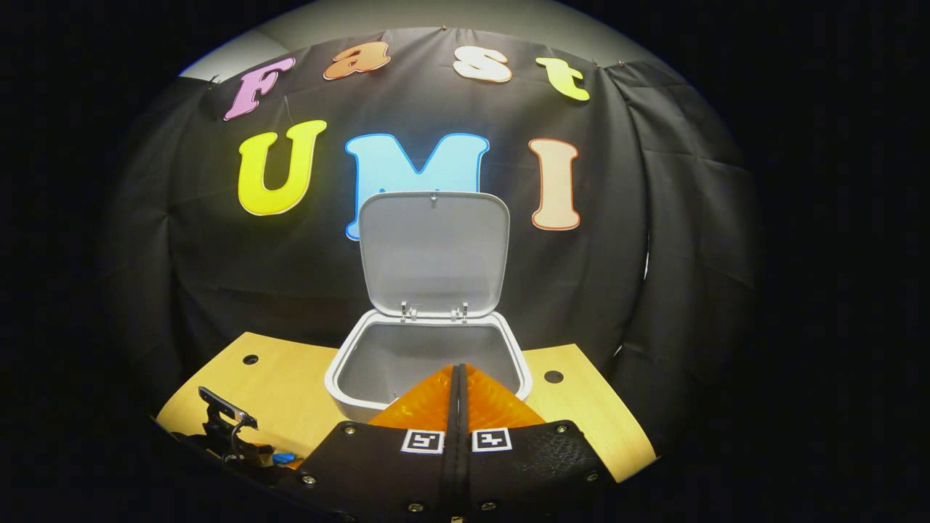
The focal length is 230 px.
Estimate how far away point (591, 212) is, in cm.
56.9
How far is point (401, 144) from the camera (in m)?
0.462
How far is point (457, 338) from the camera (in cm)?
32.2
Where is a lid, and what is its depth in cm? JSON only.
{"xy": [434, 233], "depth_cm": 28.6}
